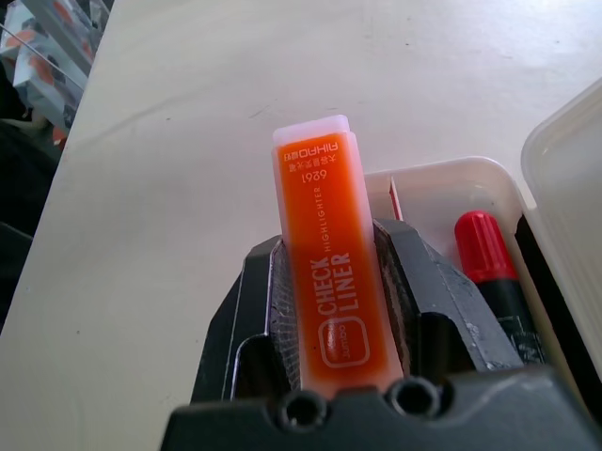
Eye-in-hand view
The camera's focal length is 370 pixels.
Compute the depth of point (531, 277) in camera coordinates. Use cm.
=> 13.6
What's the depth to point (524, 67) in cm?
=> 20.7
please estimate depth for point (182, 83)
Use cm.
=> 25.3
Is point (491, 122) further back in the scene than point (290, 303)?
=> yes
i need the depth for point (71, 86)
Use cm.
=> 86.1
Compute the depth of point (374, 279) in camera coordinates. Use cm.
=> 9.3
